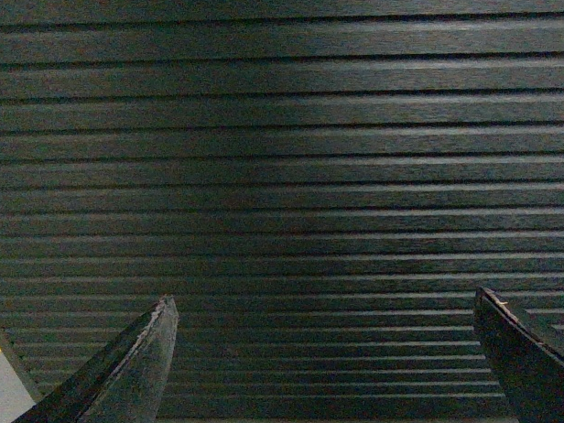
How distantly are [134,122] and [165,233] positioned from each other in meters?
0.09

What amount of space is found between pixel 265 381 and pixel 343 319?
0.12 metres

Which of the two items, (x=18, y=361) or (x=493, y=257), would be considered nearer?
(x=493, y=257)

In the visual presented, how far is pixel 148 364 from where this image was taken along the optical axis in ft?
0.24

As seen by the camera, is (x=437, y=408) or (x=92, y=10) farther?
(x=437, y=408)

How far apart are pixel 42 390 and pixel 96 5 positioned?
1.332 feet

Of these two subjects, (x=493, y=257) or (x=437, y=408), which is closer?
(x=493, y=257)

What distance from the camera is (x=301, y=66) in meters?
0.23

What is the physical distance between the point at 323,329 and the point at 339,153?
0.17 meters

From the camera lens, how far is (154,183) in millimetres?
280

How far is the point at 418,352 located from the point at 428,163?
0.20 metres

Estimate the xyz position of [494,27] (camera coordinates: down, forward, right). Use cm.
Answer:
(-11.4, 22.3, 13.1)

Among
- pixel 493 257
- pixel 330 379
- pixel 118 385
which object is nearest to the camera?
pixel 118 385

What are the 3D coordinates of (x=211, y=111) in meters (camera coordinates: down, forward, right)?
(-0.068, 0.249, -0.047)

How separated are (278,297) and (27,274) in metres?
0.23

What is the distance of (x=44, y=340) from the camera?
36.7 cm

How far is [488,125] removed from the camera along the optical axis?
252 mm

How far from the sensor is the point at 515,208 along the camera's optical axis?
279 millimetres

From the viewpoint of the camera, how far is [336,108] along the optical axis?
246 mm

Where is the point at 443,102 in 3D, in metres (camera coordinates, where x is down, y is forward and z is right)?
(-0.073, 0.242, 0.108)

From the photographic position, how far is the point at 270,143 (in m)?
0.26

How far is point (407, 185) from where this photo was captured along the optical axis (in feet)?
0.90

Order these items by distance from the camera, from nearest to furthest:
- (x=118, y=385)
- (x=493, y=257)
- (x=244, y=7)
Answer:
(x=118, y=385), (x=244, y=7), (x=493, y=257)
